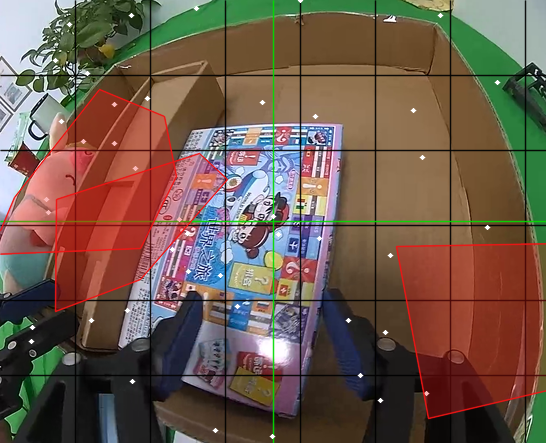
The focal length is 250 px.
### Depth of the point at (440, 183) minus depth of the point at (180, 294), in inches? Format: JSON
{"result_in": 0.8}

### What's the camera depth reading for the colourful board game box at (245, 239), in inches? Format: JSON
{"result_in": 5.1}

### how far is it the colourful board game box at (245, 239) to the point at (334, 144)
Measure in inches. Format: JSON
{"result_in": 3.1}

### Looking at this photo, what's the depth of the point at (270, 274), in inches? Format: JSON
{"result_in": 4.7}

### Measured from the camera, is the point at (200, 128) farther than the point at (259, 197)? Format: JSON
{"result": true}

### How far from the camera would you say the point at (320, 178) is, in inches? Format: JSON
{"result_in": 5.4}

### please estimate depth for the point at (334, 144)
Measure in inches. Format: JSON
{"result_in": 5.7}

